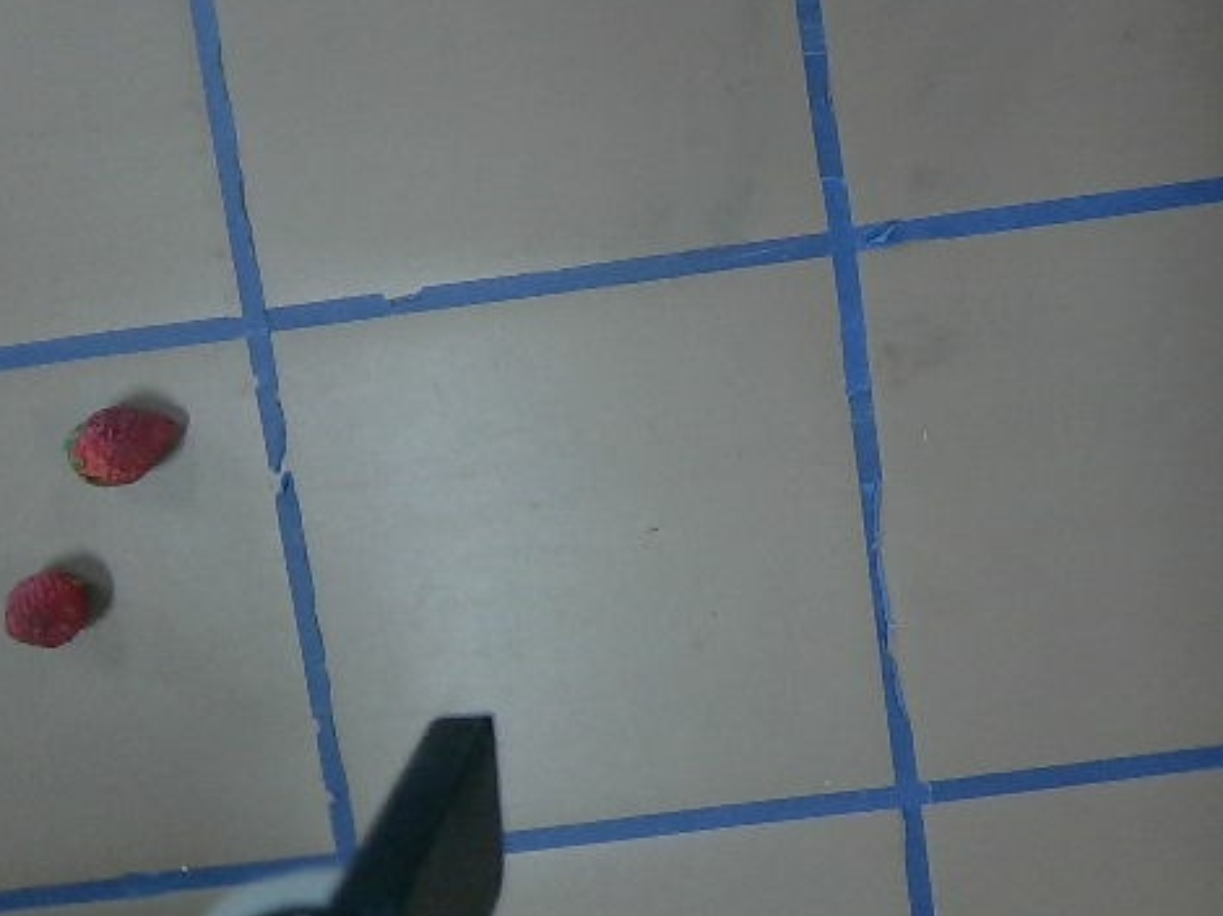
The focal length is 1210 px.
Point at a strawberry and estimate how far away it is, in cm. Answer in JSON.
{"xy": [123, 441], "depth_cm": 47.9}
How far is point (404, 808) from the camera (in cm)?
12.3
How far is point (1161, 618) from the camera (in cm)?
50.7
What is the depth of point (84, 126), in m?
0.489
